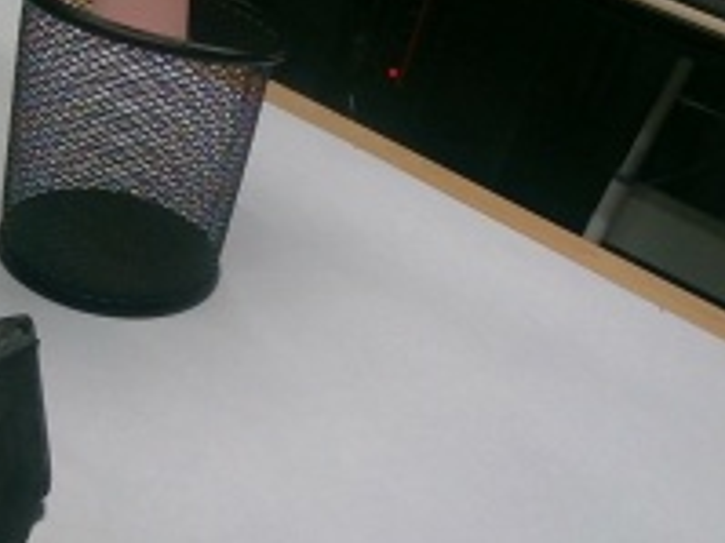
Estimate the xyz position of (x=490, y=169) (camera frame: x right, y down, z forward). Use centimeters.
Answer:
(29.1, -23.4, 184.3)

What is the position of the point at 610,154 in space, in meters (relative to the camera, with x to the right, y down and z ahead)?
(0.523, -0.246, 1.705)

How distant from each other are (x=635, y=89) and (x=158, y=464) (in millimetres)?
1608

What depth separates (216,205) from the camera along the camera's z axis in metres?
0.276

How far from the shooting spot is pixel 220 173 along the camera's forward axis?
26.7cm

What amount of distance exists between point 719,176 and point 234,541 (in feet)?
5.531

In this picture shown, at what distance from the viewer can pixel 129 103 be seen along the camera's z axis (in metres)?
0.235

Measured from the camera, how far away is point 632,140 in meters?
1.675

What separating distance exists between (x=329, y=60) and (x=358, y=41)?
127 mm

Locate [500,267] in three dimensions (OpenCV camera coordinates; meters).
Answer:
(0.070, -0.002, 0.408)

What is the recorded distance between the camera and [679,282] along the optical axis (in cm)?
176.2

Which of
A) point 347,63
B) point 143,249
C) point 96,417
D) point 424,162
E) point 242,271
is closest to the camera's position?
point 96,417

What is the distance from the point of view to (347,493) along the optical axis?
23.4 centimetres

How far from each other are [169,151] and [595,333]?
0.734 feet

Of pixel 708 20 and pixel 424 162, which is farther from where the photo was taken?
pixel 708 20

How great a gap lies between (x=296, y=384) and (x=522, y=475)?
82 mm

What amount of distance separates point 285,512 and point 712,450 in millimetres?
191

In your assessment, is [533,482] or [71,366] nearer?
[71,366]

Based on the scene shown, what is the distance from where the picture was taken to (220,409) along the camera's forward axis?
9.76 inches

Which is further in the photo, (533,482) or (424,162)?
(424,162)

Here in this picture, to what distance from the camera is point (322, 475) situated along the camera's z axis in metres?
0.237

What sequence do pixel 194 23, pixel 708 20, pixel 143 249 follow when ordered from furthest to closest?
1. pixel 708 20
2. pixel 194 23
3. pixel 143 249

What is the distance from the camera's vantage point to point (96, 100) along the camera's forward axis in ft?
0.767
